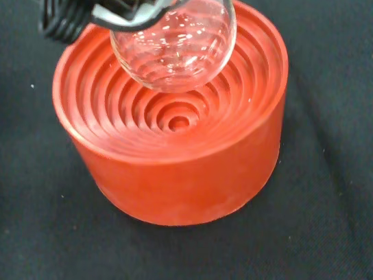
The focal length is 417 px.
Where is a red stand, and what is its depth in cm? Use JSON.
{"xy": [174, 149], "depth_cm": 15.3}
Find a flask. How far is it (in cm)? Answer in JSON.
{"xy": [174, 43], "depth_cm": 15.0}
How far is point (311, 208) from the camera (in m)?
0.177
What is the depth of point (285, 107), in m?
0.207
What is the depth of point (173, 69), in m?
0.153
